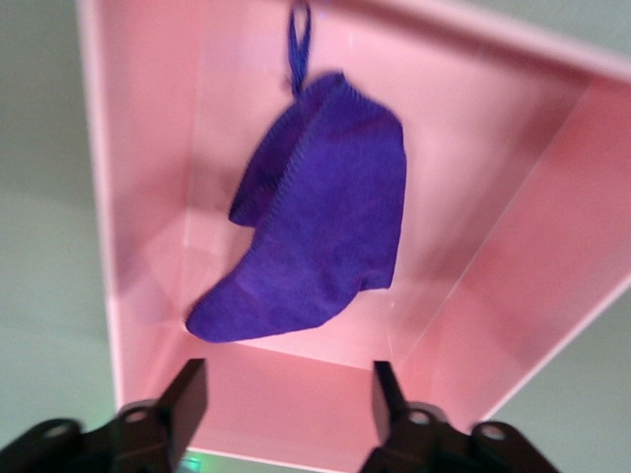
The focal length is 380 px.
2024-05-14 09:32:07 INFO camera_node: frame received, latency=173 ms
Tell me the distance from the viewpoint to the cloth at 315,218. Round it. 9 inches
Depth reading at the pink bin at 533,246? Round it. 9 inches
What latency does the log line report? 173 ms
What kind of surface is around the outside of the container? A plain, pale grey-green surface
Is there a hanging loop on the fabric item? Yes, the fabric item has a loop at its top.
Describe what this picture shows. A purple, boot-shaped fabric item with a loop lies in a pink plastic bin, with two black gripper fingers at the bottom of the view.
